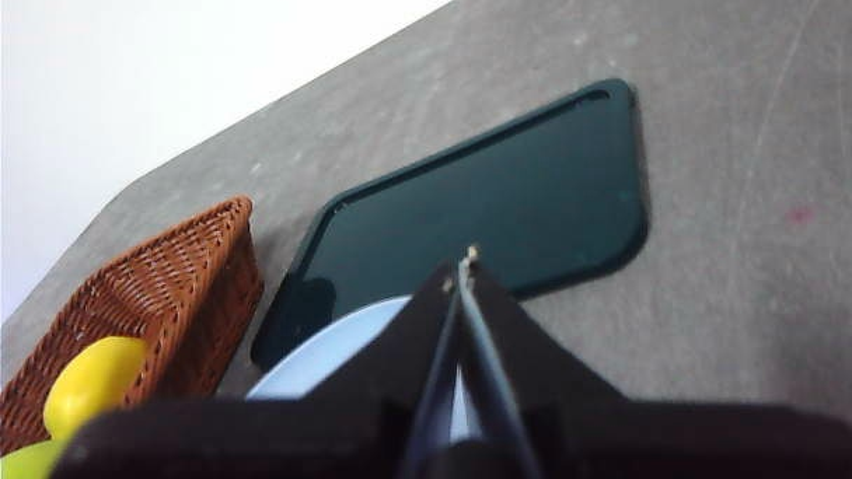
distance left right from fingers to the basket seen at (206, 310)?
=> Seen from the wrist camera, the basket is offset from the fingertips by 160 mm left.
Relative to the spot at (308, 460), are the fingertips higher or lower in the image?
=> The fingertips are higher in the image.
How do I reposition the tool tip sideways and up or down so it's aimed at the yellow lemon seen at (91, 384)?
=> To line the gripper up with the yellow lemon seen at (91, 384), it should move 217 mm left and 190 mm down.
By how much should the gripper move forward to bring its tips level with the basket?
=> The forward distance from the fingertips along the gripper's pointing direction to the basket is 234 mm.
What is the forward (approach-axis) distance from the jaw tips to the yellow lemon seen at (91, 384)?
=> Depth-wise, along the approach, the yellow lemon seen at (91, 384) lies in front of the fingers by 196 mm.
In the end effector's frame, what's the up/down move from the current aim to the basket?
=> Looking through the wrist camera, the vertical separation between the gripper's forward line and the basket is 164 mm down.
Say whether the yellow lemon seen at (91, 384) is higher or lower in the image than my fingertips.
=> In the image, the yellow lemon seen at (91, 384) appears lower than the fingertips.
